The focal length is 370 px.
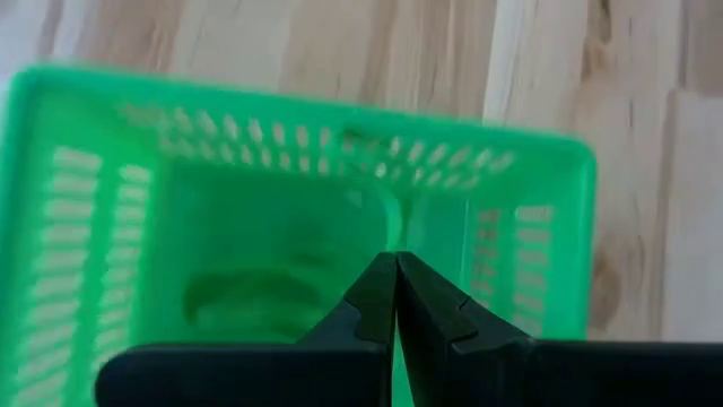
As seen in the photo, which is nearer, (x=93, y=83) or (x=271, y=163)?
(x=93, y=83)

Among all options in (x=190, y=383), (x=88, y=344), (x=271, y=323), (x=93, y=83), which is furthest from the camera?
(x=271, y=323)

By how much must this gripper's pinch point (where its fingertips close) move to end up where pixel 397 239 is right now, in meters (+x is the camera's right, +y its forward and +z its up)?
(0.003, 0.040, 0.006)

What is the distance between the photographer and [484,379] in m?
0.05

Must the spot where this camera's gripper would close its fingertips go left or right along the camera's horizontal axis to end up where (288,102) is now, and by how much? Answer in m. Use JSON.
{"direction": "left", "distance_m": 0.029}

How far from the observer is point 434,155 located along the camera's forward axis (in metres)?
0.12

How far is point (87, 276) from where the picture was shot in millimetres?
110

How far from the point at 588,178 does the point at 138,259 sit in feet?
0.49

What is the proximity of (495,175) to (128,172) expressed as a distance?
124 mm

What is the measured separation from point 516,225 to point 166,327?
13.4 centimetres

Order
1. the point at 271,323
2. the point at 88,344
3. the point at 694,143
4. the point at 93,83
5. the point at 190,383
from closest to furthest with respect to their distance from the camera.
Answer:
the point at 190,383 → the point at 93,83 → the point at 88,344 → the point at 271,323 → the point at 694,143

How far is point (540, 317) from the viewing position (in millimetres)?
109

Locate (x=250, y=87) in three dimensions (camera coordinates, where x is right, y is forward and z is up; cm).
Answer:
(-4.7, 15.0, 4.9)

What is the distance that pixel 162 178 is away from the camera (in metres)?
0.14

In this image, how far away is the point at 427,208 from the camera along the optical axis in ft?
0.50

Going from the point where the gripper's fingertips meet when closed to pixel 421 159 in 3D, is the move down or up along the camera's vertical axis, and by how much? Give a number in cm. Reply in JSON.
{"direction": "up", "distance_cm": 3.4}

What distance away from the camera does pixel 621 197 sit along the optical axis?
16.5 cm

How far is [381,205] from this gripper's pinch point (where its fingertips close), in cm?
4.4

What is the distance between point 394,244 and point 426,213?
0.061 feet

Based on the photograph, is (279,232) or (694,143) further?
(694,143)

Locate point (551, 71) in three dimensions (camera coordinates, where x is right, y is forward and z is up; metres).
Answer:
(0.085, 0.165, 0.061)

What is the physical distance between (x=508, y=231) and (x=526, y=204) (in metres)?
0.01

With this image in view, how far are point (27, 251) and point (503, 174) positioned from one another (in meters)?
0.14

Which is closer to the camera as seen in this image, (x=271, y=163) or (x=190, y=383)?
(x=190, y=383)

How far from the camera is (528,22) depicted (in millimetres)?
165

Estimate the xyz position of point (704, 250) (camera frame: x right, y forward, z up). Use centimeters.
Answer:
(15.7, 16.7, -2.0)

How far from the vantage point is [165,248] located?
5.48 inches
